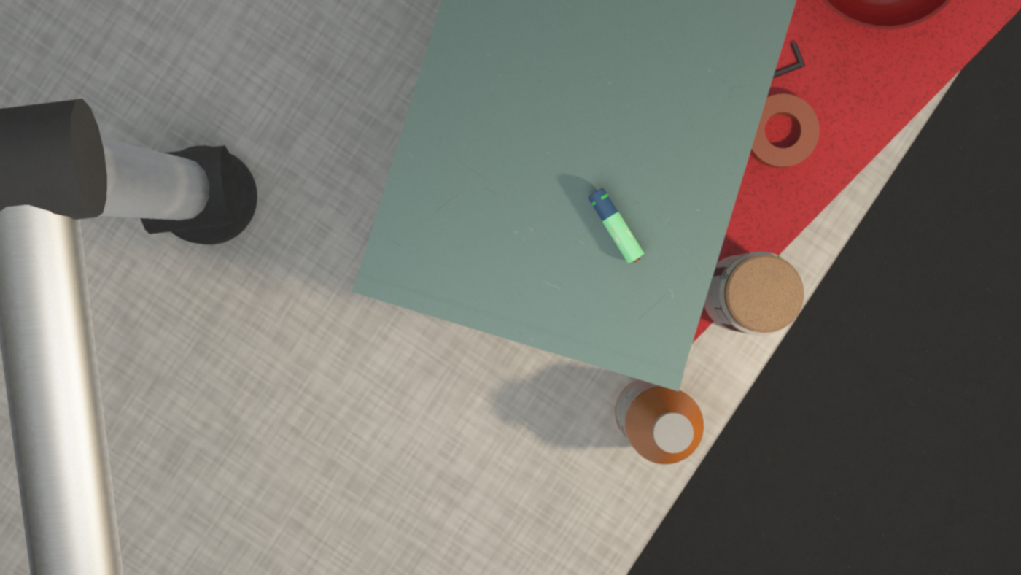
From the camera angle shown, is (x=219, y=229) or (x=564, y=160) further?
(x=219, y=229)

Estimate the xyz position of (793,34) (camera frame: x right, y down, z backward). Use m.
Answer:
(0.251, -0.224, -1.309)

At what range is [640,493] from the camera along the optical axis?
131.0cm

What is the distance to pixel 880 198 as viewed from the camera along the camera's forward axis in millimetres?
2194

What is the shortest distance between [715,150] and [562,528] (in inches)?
22.09

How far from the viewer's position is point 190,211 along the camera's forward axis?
1159 mm

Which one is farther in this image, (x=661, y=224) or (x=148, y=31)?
(x=148, y=31)

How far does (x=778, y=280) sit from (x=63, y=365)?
0.592m

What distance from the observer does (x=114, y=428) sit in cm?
131.0

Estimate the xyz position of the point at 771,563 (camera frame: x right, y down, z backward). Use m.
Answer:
(0.387, 0.410, -2.193)

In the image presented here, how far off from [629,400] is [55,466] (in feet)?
1.757

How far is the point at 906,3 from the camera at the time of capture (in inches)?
51.07

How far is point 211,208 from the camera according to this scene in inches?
46.90

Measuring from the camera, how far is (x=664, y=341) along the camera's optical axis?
835mm

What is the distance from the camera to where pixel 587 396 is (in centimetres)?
131.0

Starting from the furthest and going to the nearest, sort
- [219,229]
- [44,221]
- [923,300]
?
[923,300] > [219,229] > [44,221]

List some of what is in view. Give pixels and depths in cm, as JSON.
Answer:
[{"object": "bottle", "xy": [659, 422], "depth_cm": 111.4}]

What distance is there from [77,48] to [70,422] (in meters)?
0.600
